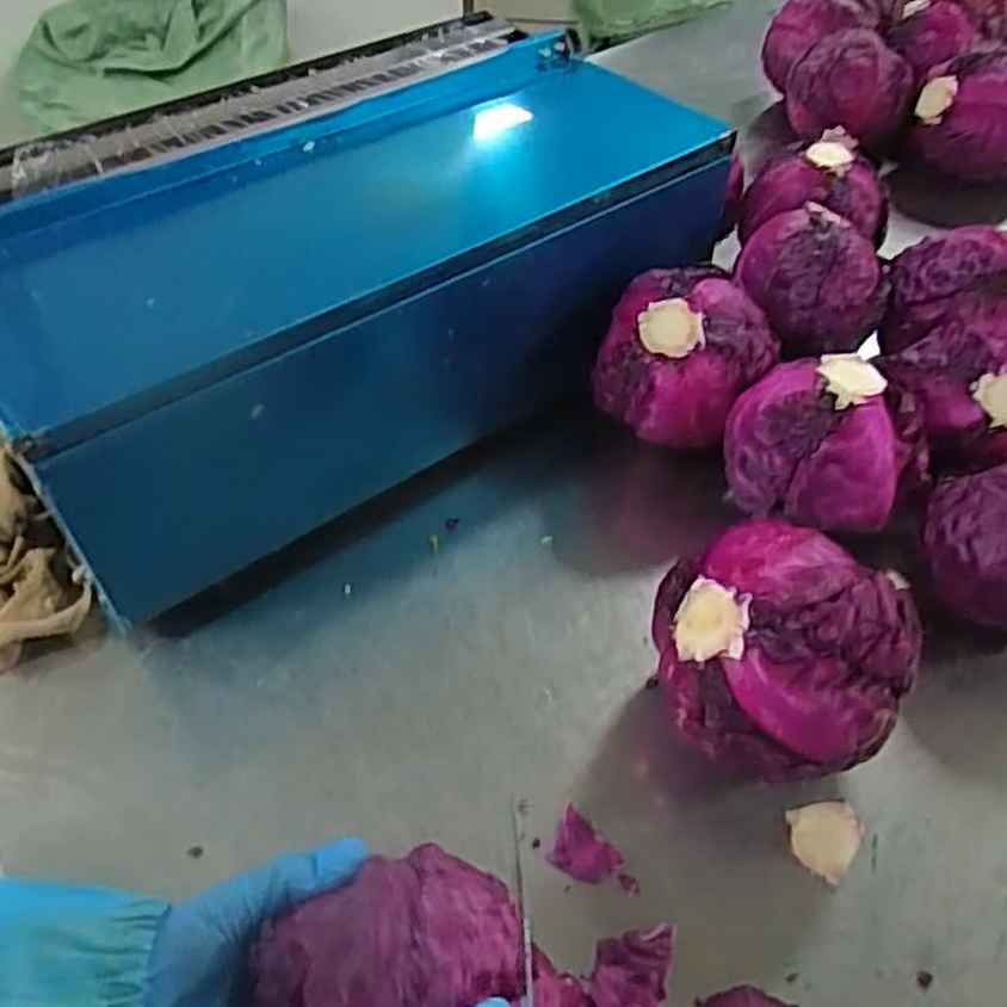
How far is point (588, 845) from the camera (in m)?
0.439
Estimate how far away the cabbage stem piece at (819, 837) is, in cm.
44.4
